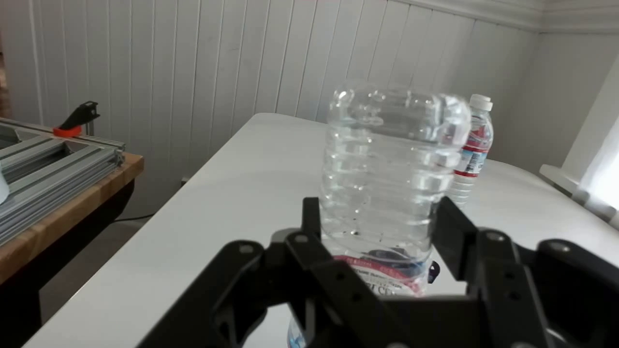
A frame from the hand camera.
How far does the surface at <186, 139> sit from the wooden bench @ <96, 189>?
(A) 0.54 m (B) 0.97 m
-> (B) 0.97 m
Which of the two, the surface at <529, 63> or the wooden bench @ <96, 189>, is further from the camera?
(A) the wooden bench @ <96, 189> (B) the surface at <529, 63>
-> (B) the surface at <529, 63>
The surface at <121, 305> is how far from the surface at <64, 97>?
(A) 1.45 m (B) 0.15 m (C) 0.31 m (D) 0.67 m
-> (A) 1.45 m
What's the camera depth reading for the surface at <64, 97>?
(A) 1.40 m (B) 2.72 m (C) 0.72 m
-> (A) 1.40 m
the depth at the surface at <121, 305>?
(A) 1.05 m (B) 0.55 m (C) 0.28 m
-> (C) 0.28 m
